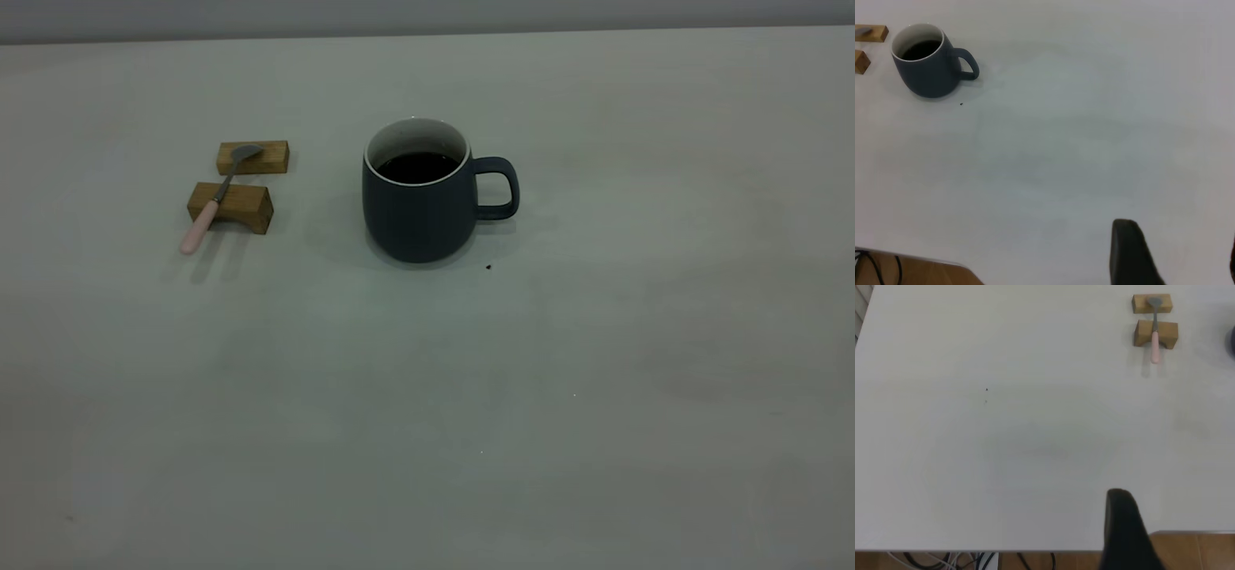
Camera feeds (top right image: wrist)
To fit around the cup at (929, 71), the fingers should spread 9 cm.
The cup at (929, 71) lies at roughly 55 cm from the camera.
